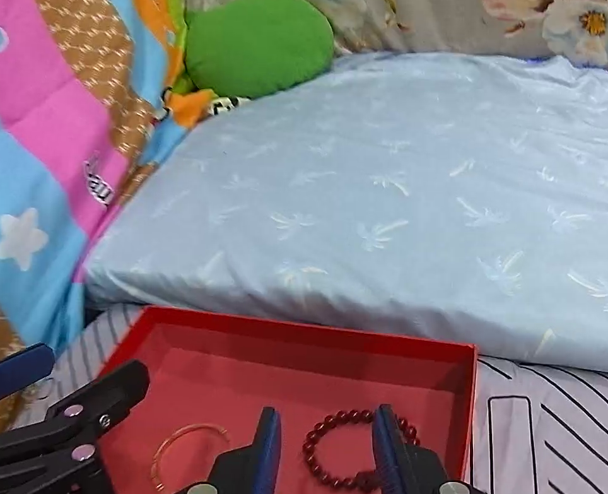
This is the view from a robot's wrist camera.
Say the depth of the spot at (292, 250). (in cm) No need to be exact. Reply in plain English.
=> Measured from the camera, the spot at (292, 250) is 32 cm away.
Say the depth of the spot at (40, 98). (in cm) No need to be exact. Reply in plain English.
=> Measured from the camera, the spot at (40, 98) is 39 cm away.
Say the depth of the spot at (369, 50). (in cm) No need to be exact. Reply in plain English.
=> Measured from the camera, the spot at (369, 50) is 90 cm away.
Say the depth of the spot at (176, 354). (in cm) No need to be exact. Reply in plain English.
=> Measured from the camera, the spot at (176, 354) is 30 cm away.
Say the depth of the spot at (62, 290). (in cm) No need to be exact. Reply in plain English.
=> Measured from the camera, the spot at (62, 290) is 37 cm away.
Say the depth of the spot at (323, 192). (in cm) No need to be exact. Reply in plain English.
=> Measured from the camera, the spot at (323, 192) is 40 cm away.
